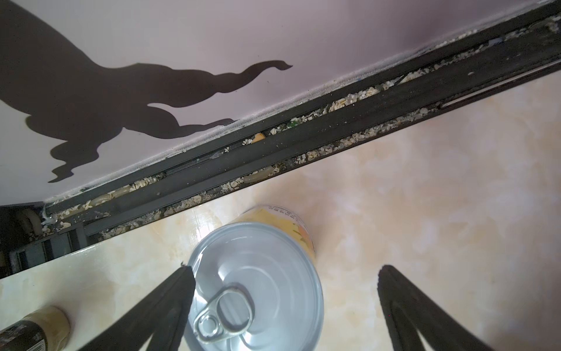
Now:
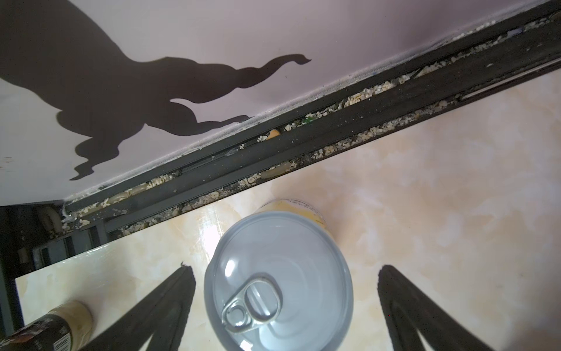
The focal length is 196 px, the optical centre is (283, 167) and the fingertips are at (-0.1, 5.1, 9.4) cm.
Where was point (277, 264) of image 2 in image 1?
[250, 275]
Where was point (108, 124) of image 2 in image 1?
[84, 128]
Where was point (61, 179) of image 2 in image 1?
[40, 182]
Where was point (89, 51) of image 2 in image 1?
[53, 58]
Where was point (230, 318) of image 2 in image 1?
[202, 327]
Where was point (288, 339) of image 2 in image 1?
[259, 349]
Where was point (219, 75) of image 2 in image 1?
[196, 81]
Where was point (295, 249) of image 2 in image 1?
[267, 260]
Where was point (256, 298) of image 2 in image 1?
[229, 308]
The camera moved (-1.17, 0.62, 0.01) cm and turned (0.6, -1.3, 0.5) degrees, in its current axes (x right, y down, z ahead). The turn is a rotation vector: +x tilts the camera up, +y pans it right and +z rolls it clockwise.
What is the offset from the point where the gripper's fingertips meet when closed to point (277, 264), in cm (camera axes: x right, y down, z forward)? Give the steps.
In image 1: (250, 275)
Lens distortion: small
Without the rotation = (250, 275) rotated by (-0.6, 1.3, -0.5) degrees = (255, 278)
Parallax in x = 255 − 277 = -22 px
Pixels from centre = 255 − 283 = -28 px
Depth = (focal length × move right − pixels from centre × move ahead) / parallax = (196 × (-1.17) − (-28) × 0.01) / (-22) = (-229.32 − (-0.28)) / (-22) = -229.04 / (-22) = 10.4 cm
Right of the camera ≈ -0.3 cm
Down from the camera ≈ 4.8 cm
From the fingertips = (right, down, depth) − fingertips = (-0.3, 4.8, 10.4) − (-0.1, 5.1, 9.4) = (-0.2, -0.3, 1.0) cm
Is that point where the fingertips would close? maybe
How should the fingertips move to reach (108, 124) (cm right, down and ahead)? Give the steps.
In image 1: (84, 128)
Lens distortion: small
Without the rotation = (84, 128) rotated by (-0.6, 1.3, -0.5) degrees = (93, 133)
Parallax in x = 93 − 108 = -15 px
Pixels from centre = 93 − 283 = -190 px
Depth = (focal length × move right − pixels from centre × move ahead) / parallax = (196 × (-1.17) − (-190) × 0.01) / (-15) = (-229.32 − (-1.9)) / (-15) = -227.42 / (-15) = 15.2 cm
Right of the camera ≈ -13.6 cm
Down from the camera ≈ -3.0 cm
From the fingertips = (right, down, depth) − fingertips = (-13.6, -3.0, 15.2) − (-0.1, 5.1, 9.4) = (-13.5, -8.1, 5.8) cm
Is that point where the fingertips would close? no
